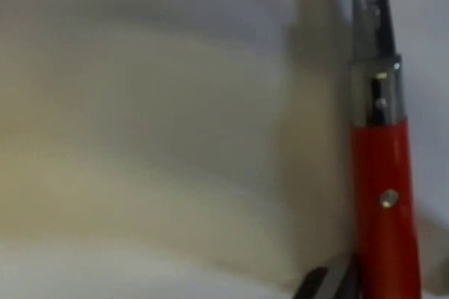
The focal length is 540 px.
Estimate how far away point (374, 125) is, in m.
0.13
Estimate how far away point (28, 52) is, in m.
0.14
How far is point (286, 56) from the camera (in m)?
0.14
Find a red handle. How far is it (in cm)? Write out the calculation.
Position in the image: (388, 230)
Endpoints: (357, 253), (417, 247)
Size in the image = sqrt((417 - 357)^2 + (253 - 247)^2) = 60 px
Real size ≈ 1.6 cm
Depth = focal length * real size / size in the image = 540 * 1.6 / 60 = 14.4 cm
